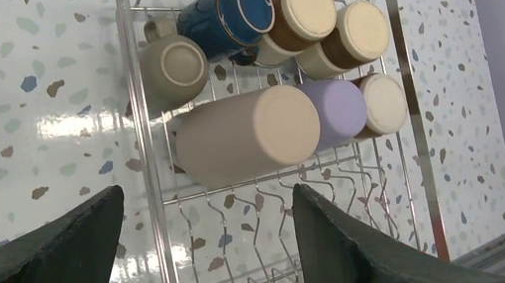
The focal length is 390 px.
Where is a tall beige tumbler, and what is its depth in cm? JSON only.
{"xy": [238, 139], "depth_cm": 28.6}
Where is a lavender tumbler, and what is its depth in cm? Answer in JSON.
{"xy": [339, 102], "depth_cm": 34.1}
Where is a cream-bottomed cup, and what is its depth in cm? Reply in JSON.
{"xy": [174, 67], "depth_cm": 33.0}
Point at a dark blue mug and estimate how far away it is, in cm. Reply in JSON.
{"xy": [227, 21], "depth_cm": 33.9}
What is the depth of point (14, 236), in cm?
32.9
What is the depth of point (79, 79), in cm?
37.0
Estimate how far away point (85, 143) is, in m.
0.37
